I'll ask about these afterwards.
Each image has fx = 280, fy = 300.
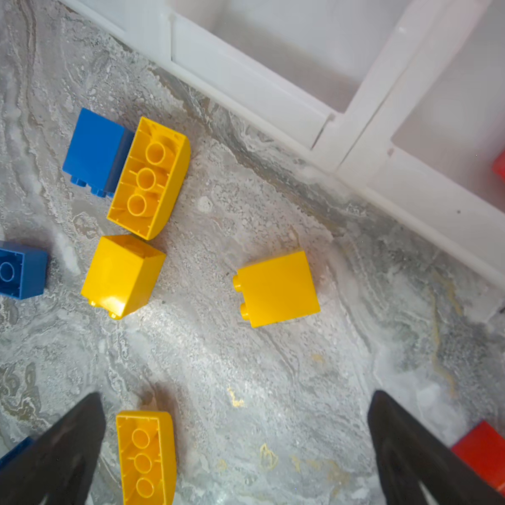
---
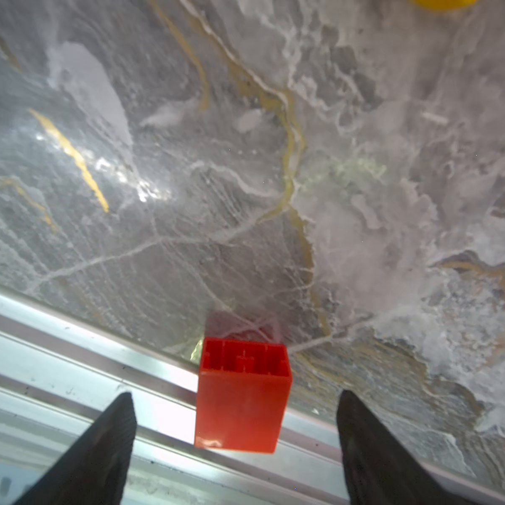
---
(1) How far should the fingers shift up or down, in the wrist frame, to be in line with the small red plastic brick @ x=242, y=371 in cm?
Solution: up 0.7
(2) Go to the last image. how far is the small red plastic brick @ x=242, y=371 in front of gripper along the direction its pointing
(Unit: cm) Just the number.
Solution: 0.9
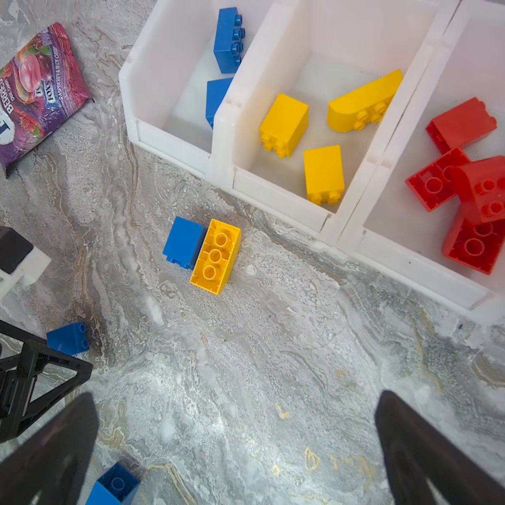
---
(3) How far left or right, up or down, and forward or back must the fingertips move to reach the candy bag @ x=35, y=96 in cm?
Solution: left 25.1, up 8.8 and forward 33.5
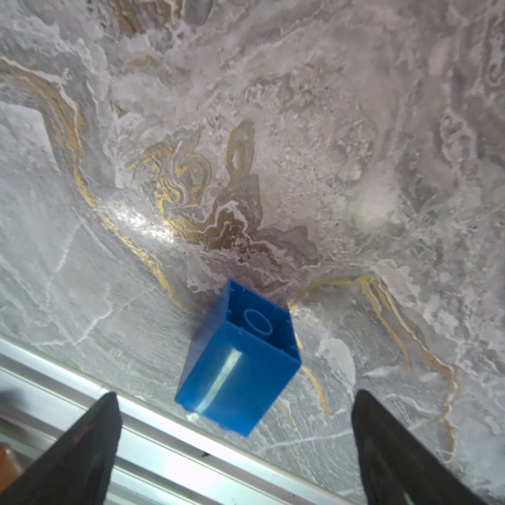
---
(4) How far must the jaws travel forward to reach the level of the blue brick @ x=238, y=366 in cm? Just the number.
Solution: 0.9
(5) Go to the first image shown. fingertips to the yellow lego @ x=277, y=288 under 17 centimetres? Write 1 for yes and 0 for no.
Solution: 1
